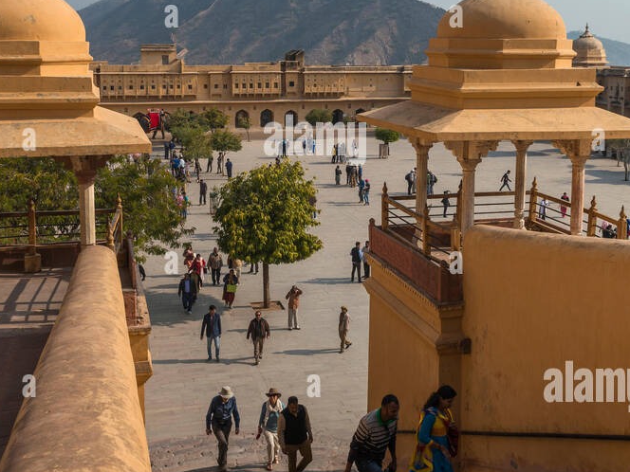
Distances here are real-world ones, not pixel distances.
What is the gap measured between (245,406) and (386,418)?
26.9 ft

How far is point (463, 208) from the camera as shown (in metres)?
10.3

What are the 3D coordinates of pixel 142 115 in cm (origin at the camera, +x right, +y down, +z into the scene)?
(-1245, -875, 6354)

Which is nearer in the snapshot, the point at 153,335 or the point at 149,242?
the point at 153,335

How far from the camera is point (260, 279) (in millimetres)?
24028

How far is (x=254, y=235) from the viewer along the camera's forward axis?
2103 centimetres

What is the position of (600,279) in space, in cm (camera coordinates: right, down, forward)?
(197, 29, 614)

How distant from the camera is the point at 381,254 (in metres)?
10.8

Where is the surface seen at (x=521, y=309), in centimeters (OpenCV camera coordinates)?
(167, 59, 722)

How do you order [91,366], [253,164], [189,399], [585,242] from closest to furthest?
[91,366]
[585,242]
[189,399]
[253,164]

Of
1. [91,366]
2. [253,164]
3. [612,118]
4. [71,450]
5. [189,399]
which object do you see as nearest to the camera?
[71,450]

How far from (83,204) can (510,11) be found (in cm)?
555

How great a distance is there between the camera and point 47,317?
8.56 m

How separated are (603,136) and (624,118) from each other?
0.72m

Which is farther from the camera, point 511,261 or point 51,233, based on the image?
point 51,233

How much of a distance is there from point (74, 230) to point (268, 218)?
14.8 feet

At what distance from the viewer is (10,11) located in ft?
29.8

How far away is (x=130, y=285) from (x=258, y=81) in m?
63.3

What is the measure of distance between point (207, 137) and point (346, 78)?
29.5m

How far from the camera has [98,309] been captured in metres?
5.81

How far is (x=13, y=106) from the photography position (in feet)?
29.1

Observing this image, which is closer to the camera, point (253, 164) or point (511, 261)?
point (511, 261)

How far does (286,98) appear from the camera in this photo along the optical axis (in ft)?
235
